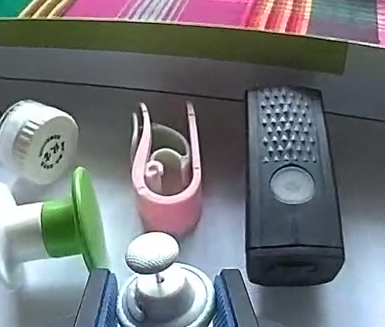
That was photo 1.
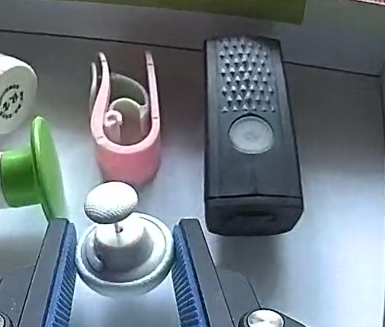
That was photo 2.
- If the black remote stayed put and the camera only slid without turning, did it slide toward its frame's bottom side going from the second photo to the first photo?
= no
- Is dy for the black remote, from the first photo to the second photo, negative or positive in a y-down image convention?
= negative
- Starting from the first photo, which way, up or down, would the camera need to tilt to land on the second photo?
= down
